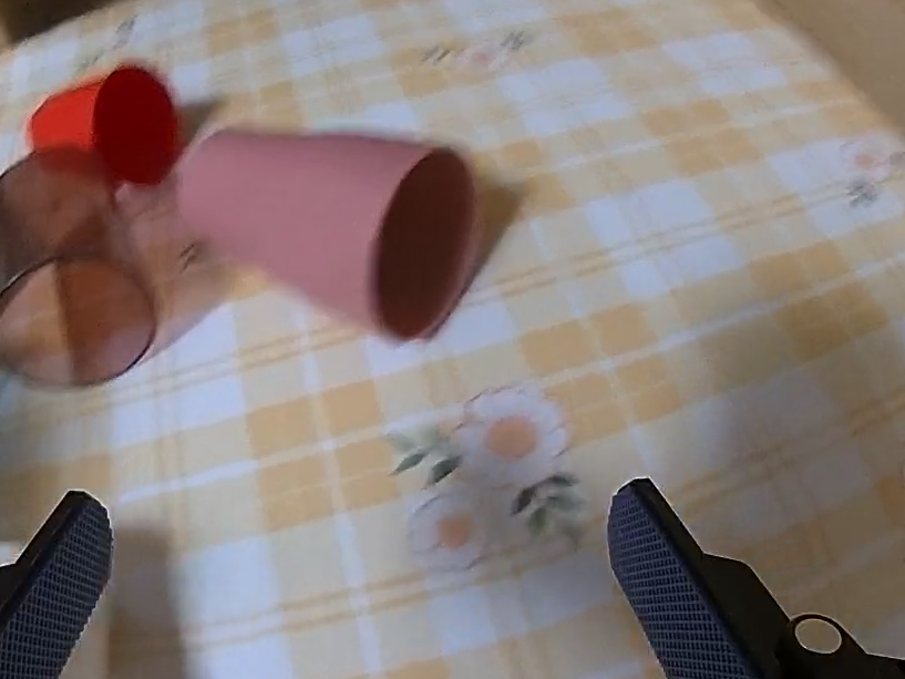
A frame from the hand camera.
Prompt: If the camera had to dodge the red cup at <109, 123>, which way should it dodge, right or left?
Response: Right

Prompt: Would the red cup at <109, 123> have a bigger row number than the pink cup at <343, 234> in an image array where row 0 is the top?
Response: No

Prompt: Would someone who claims the red cup at <109, 123> lies right of the image centre be mistaken?
Response: Yes

